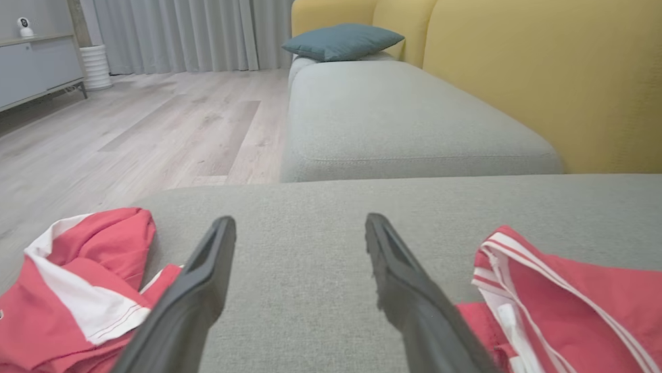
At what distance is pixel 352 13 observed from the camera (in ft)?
8.73

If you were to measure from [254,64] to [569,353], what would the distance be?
3.80 m

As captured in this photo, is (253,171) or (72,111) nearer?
(253,171)

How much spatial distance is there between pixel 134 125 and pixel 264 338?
2089 mm

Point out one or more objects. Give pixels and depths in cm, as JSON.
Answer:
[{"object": "wood floor", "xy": [69, 127], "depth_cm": 189.2}, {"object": "yellow backrest", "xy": [577, 60], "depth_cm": 70.9}, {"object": "blue pillow", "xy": [343, 40], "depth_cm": 166.3}]

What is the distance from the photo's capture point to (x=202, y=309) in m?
0.07

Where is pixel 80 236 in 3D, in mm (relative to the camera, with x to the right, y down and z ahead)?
(-258, 51, 313)

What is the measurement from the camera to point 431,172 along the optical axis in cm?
65.5

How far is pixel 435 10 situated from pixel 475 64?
514 mm

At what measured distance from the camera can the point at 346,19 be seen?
8.789 feet

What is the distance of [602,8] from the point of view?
0.66 metres

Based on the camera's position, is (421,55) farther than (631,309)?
Yes

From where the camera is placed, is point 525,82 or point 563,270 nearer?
point 563,270

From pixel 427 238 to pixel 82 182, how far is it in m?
1.44

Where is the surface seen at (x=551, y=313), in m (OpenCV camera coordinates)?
(0.145, 0.084, 0.226)

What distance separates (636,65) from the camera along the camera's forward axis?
1.937 feet

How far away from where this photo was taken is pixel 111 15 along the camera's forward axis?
3261mm

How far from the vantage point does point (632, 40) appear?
0.59 metres
